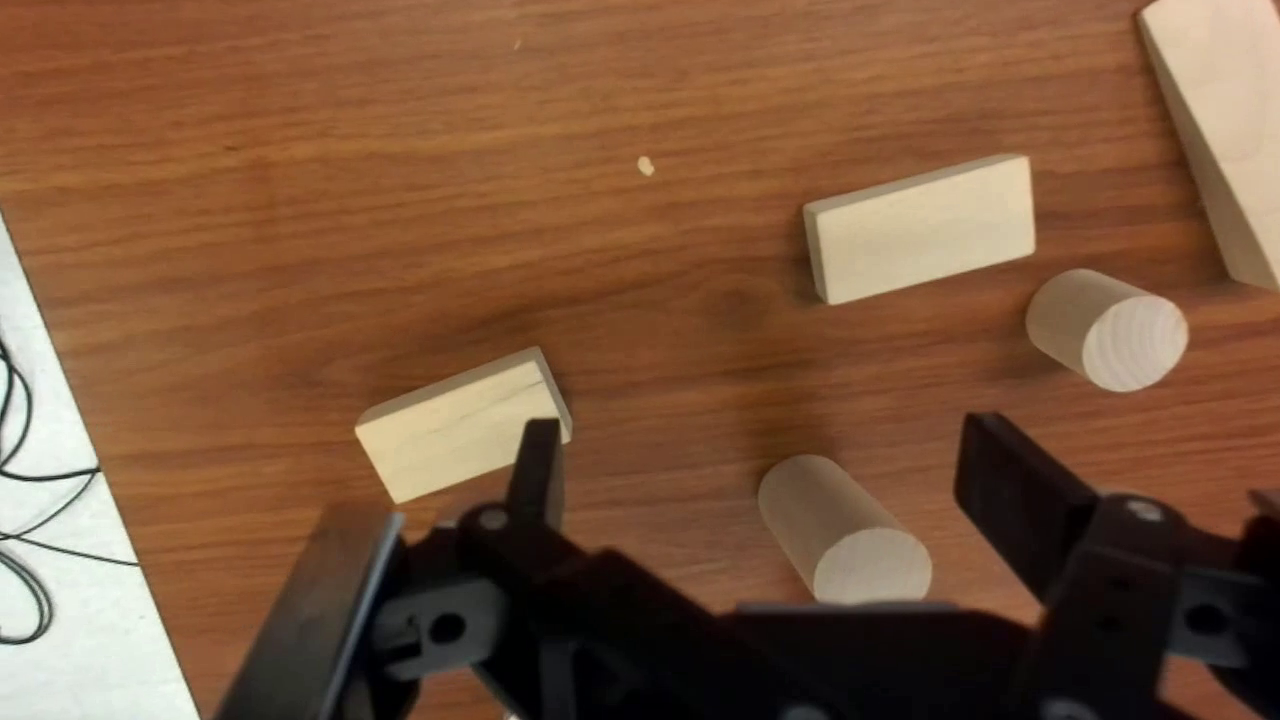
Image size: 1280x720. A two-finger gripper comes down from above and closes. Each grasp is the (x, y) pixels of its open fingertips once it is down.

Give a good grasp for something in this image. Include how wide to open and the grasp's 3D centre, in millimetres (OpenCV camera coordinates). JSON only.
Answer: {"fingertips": [[897, 140], [919, 305]], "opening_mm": 51, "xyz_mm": [81, -41, 221]}

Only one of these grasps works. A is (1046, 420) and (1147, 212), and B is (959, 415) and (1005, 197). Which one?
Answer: A

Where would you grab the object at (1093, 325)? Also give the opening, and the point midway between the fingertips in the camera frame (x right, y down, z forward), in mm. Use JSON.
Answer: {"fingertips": [[1035, 388], [1138, 246]], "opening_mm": 51, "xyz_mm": [138, -13, 228]}

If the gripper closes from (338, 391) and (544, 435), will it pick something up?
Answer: Yes

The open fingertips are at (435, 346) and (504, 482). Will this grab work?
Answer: Yes

